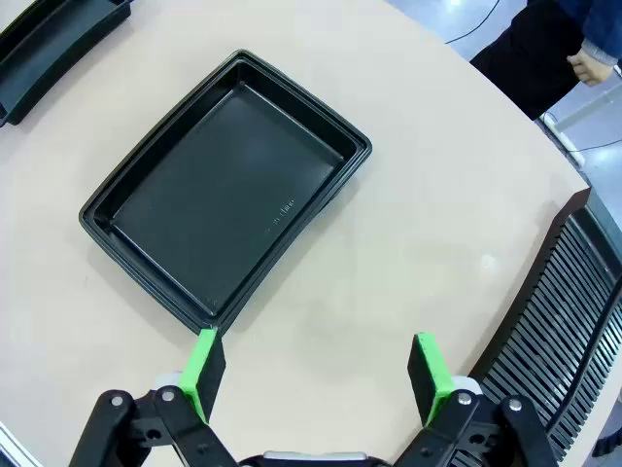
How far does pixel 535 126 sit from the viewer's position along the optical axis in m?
0.331

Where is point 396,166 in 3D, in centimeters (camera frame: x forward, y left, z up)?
(29.2, -7.5, 6.7)

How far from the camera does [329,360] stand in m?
0.259

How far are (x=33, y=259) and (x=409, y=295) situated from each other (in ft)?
1.063

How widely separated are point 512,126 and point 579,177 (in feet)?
0.393

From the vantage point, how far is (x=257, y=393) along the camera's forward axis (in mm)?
247

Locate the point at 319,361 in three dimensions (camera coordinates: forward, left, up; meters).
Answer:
(0.258, -0.007, -0.091)

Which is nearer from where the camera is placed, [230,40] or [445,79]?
[230,40]

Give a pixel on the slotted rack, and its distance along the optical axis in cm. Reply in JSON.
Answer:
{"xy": [572, 322], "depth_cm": 27.6}

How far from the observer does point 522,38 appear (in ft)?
2.205

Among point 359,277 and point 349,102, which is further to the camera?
point 349,102

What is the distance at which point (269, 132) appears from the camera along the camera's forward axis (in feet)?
0.913

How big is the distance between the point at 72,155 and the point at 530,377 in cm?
45.9

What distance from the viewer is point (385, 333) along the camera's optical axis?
0.883ft

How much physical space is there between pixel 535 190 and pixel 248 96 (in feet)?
1.001

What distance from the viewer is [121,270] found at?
0.805 ft

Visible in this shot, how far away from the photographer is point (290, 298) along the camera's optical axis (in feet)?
0.860

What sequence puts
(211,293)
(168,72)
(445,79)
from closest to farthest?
(211,293) → (168,72) → (445,79)
